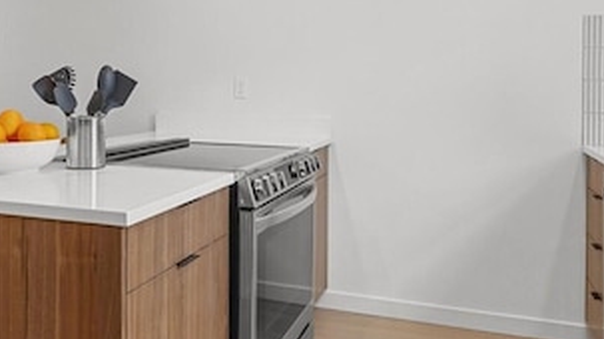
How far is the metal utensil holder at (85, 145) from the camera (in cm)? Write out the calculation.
Edges: (85, 114), (85, 170)
Actual size ≈ 16.8 cm
Apparent size = 170 - 114 = 56 px
Focal length ≈ 590 px
Depth = focal length × actual size / apparent size = 590 × 16.8 / 56 = 177.0 cm
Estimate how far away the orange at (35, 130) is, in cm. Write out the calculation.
Edges: (15, 133), (60, 133)
Actual size ≈ 13.0 cm
Apparent size = 60 - 15 = 45 px
Depth = focal length × actual size / apparent size = 590 × 13.0 / 45 = 170.4 cm
